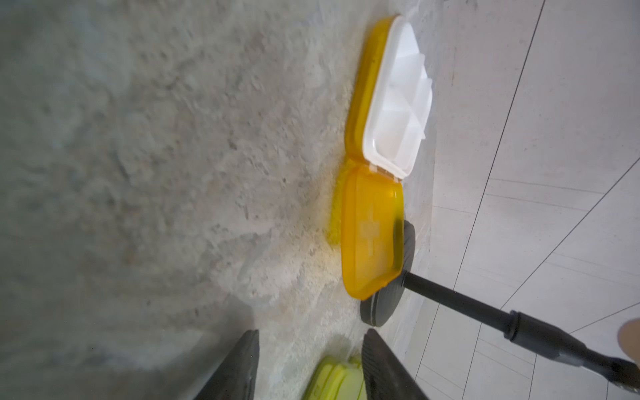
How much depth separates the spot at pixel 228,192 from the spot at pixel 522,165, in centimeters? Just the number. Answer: 23.2
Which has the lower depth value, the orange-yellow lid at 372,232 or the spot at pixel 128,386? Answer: spot at pixel 128,386
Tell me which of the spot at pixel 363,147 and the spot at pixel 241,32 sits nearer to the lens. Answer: spot at pixel 241,32
